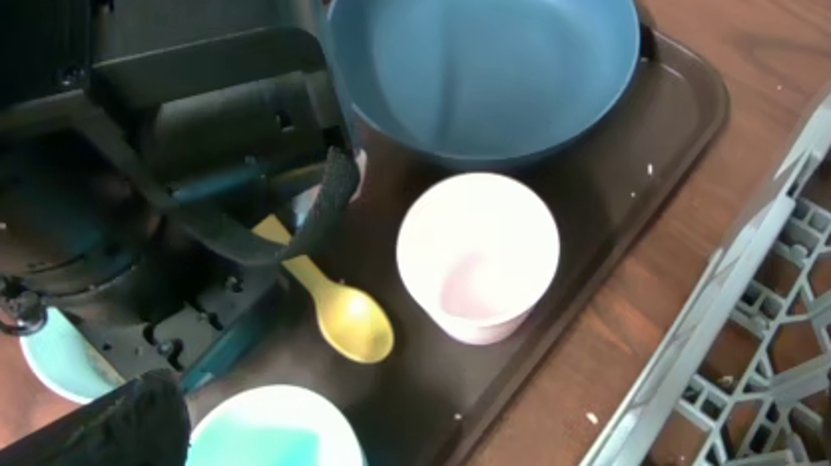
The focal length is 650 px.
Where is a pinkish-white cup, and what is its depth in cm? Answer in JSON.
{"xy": [479, 241], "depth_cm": 30.7}
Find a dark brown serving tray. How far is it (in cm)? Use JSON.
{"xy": [443, 379], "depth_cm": 35.8}
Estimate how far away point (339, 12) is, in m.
0.427
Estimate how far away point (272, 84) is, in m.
0.168
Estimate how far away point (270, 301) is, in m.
0.260
